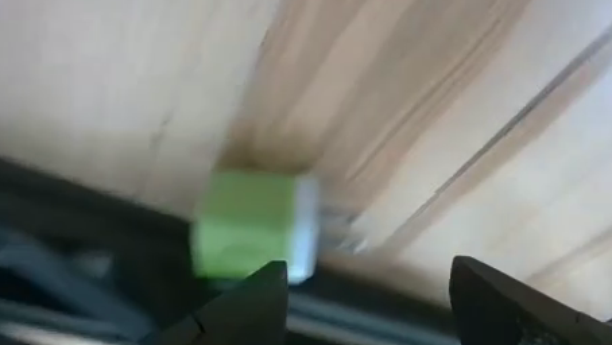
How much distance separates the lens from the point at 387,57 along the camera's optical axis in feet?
0.426

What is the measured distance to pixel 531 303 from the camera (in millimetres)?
73

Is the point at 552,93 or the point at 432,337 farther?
the point at 432,337

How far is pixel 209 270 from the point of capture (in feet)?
0.522

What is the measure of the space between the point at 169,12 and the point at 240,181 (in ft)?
0.187

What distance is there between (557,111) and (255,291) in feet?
0.386

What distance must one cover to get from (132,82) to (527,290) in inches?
4.79

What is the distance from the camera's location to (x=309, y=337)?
212mm

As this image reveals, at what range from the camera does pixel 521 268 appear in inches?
7.99

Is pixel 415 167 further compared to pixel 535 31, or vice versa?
pixel 415 167

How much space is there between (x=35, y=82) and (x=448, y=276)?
18.4 centimetres

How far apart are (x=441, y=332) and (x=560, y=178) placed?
10.1 cm

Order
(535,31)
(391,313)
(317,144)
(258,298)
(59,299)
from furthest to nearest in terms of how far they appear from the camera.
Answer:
(391,313) → (59,299) → (317,144) → (535,31) → (258,298)

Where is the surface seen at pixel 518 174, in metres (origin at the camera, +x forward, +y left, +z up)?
(0.160, -0.080, -0.001)

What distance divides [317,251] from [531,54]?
0.114 m

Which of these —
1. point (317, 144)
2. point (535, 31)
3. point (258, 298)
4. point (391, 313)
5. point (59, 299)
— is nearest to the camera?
point (258, 298)

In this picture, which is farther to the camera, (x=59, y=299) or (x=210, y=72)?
(x=59, y=299)

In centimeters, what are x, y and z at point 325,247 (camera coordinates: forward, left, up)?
(19.2, -0.9, -3.3)

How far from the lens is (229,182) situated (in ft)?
0.503

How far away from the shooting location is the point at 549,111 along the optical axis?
14.1 cm

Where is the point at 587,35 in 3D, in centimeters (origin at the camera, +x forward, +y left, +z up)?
(12.3, -8.1, 4.0)

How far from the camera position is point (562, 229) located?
18.3 centimetres

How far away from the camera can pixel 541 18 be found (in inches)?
4.73
